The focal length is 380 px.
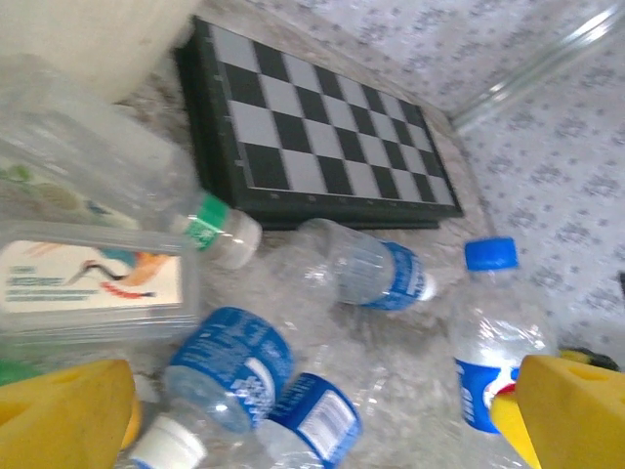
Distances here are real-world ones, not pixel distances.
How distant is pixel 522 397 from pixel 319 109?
0.34m

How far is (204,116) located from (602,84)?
667 mm

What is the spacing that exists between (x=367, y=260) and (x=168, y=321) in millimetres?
166

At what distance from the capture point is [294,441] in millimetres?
222

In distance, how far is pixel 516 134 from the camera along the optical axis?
2.393 ft

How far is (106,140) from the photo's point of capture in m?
0.21

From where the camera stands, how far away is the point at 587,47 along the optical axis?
64.0 cm

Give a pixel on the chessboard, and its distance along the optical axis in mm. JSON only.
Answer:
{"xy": [312, 137], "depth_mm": 362}

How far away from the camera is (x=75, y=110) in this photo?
20.4 centimetres

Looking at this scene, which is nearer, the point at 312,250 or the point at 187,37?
the point at 312,250

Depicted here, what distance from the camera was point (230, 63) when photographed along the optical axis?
0.33m

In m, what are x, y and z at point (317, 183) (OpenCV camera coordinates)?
(0.001, -0.046, 0.340)

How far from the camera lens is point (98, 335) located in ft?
0.58

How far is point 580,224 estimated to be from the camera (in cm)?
63.3

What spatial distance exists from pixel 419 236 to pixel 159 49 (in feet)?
1.19

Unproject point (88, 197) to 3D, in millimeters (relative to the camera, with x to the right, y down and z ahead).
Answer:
(-123, -20, 204)

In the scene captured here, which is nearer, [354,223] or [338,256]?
[338,256]

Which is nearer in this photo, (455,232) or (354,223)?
(354,223)
